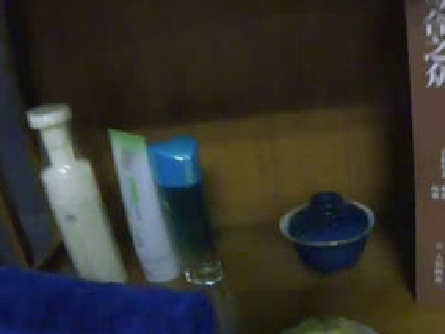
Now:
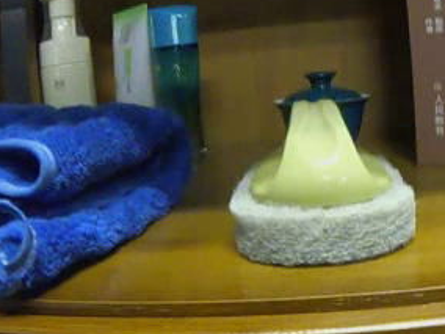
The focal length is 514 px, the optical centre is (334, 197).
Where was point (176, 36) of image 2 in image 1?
[180, 177]
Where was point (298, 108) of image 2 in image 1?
out of view
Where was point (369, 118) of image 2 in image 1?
[371, 202]
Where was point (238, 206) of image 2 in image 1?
out of view
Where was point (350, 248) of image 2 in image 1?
out of view
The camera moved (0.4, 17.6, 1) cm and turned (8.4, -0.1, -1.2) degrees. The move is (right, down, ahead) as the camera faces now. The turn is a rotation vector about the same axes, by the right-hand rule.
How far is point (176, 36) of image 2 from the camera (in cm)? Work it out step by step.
Same point in image 1: (180, 177)
Lens distortion: too large to triangulate
Depth by eye ≈ 37.7 cm
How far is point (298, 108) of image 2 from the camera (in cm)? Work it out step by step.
Same point in image 1: out of view, so can't triangulate
Depth by eye ≈ 23.6 cm
